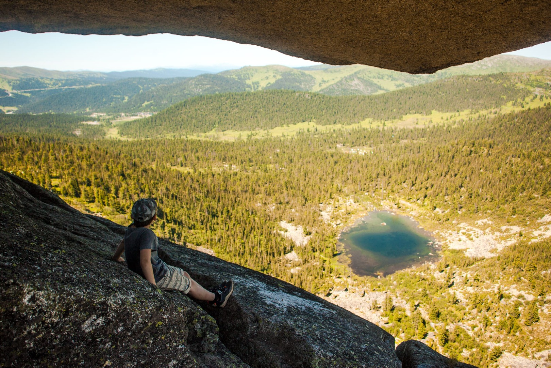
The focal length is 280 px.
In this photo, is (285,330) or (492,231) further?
(492,231)

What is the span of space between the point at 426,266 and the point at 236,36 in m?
46.4

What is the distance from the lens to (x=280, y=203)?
71812 mm

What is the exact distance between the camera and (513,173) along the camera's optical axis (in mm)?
68625

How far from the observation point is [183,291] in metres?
6.38

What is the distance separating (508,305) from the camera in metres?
32.3

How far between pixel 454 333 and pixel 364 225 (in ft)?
109

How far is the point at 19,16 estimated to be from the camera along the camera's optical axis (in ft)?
28.9

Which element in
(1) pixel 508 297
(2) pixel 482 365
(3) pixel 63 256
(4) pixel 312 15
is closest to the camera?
(3) pixel 63 256

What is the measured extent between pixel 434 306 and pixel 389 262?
1434cm

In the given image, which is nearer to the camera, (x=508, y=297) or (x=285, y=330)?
(x=285, y=330)

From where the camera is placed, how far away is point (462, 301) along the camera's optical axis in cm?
3512

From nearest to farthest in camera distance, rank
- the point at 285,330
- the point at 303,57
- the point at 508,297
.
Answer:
1. the point at 285,330
2. the point at 303,57
3. the point at 508,297

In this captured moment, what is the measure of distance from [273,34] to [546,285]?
44610 millimetres

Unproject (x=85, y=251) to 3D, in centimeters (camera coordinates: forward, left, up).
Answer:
(561, 384, -136)

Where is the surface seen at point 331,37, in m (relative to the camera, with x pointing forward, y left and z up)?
(9.47, -1.91, 4.98)

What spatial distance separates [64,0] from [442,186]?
80.1m

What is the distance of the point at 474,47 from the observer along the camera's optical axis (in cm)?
879

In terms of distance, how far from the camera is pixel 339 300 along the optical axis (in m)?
36.7

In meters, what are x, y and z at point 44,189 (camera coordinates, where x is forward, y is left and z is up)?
(9.91, 8.24, -0.20)

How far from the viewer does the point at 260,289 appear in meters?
8.46

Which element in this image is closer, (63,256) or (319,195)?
(63,256)

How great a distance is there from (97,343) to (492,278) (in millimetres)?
47892
